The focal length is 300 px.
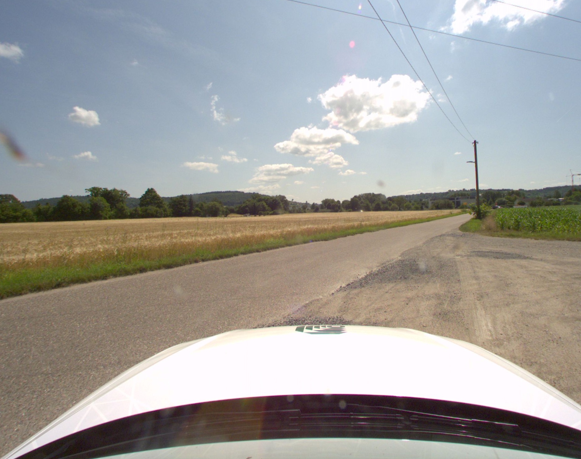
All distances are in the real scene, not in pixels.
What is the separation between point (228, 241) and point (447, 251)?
8001 mm

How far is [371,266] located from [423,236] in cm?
870

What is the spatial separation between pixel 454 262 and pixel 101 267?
8.66 m

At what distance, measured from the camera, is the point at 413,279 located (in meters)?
6.10

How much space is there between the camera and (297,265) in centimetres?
807

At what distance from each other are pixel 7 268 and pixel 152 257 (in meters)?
3.16

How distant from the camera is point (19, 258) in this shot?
25.5ft

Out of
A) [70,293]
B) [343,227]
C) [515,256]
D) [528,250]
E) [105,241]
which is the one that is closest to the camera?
[70,293]

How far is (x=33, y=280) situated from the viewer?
21.1 ft

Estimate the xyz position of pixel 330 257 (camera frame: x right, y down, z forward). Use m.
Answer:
(1.24, 0.84, 9.20)

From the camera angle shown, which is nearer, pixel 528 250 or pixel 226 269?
pixel 226 269

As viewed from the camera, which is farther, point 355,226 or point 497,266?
point 355,226

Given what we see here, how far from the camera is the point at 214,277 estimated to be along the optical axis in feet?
23.1

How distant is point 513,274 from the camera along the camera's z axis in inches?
245

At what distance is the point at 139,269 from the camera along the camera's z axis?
779 cm

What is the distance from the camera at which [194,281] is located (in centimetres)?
661

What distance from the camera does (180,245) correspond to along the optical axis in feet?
34.5

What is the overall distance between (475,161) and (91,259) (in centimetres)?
3333

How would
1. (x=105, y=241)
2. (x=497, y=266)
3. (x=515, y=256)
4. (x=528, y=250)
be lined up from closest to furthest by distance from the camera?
(x=497, y=266) < (x=515, y=256) < (x=528, y=250) < (x=105, y=241)

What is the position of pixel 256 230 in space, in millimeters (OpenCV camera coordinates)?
(-1641, 27, 15706)

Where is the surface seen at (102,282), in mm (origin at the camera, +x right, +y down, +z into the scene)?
(-3940, 1096, 6902)

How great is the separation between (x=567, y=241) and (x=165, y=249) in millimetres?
14527

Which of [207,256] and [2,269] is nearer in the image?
[2,269]
